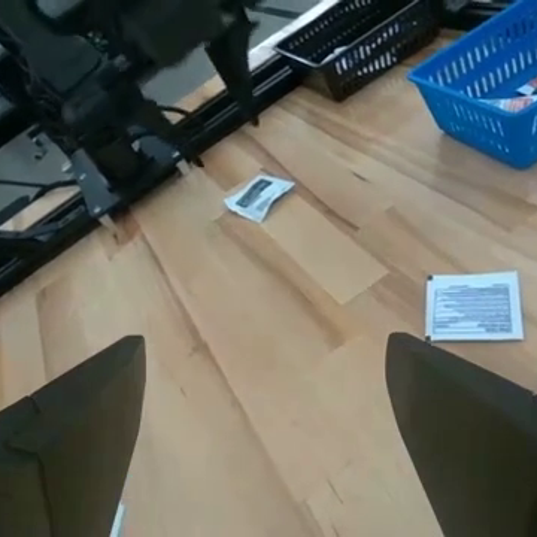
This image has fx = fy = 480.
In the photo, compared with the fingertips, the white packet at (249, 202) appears higher.
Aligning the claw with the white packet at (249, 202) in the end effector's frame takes 13 mm right and 43 mm down.
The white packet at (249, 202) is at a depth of 454 mm.
